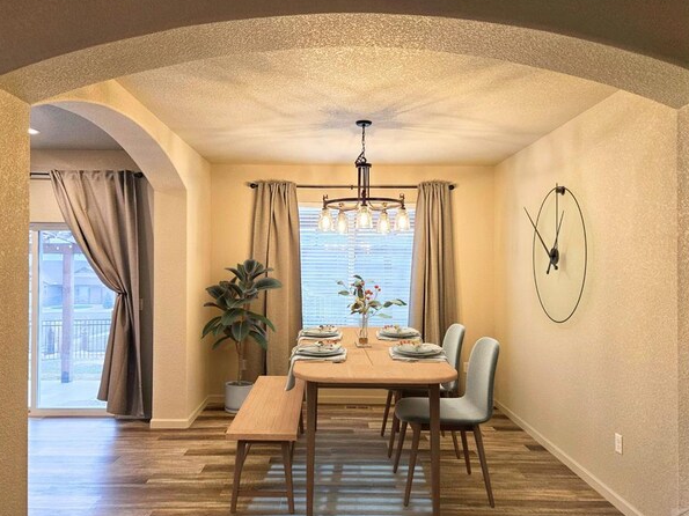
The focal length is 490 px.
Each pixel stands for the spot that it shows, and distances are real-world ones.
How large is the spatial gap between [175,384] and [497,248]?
3.32 m

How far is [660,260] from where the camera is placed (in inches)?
95.7

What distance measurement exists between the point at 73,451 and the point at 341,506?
218 cm

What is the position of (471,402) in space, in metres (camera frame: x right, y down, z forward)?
(0.82, 0.93, 3.13)

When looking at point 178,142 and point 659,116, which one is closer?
point 659,116

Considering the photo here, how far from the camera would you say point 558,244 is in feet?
11.7

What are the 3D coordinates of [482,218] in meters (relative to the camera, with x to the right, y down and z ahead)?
(1.42, -0.41, 5.03)

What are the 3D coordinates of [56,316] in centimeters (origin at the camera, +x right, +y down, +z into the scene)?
(-271, 55, 458)

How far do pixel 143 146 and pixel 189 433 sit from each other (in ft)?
7.67

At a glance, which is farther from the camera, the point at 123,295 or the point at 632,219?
the point at 123,295

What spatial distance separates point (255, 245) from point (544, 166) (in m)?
2.80

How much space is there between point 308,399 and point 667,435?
181 cm

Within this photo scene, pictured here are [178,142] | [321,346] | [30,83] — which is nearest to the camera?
[30,83]

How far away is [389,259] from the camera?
5170 mm

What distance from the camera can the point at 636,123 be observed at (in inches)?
104

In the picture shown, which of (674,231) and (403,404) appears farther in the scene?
(403,404)

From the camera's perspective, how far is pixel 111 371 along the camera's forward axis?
4417 mm

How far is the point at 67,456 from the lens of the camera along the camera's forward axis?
3.56m

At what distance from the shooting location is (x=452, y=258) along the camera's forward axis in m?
4.95

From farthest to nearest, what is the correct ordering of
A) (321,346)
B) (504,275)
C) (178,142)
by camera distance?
(504,275), (178,142), (321,346)

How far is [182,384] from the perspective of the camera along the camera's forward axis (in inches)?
165

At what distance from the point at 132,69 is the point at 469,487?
2930 mm

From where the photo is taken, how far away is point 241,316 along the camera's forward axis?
4603 mm
